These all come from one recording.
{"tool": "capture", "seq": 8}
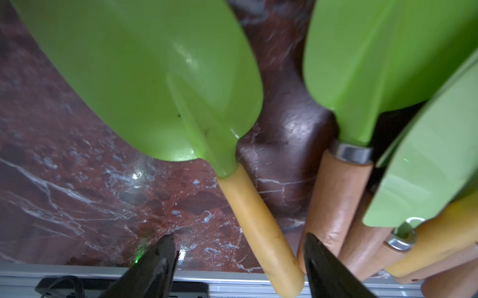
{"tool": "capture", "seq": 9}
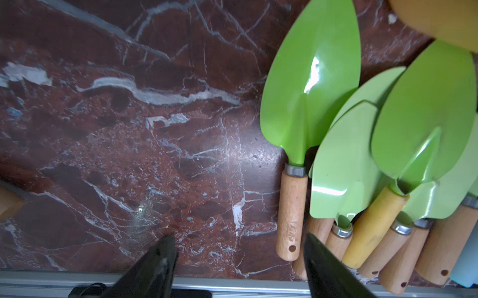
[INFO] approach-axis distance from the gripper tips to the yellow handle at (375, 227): 2 inches
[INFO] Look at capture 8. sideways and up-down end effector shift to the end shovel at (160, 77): left by 1 inch; up by 3 inches
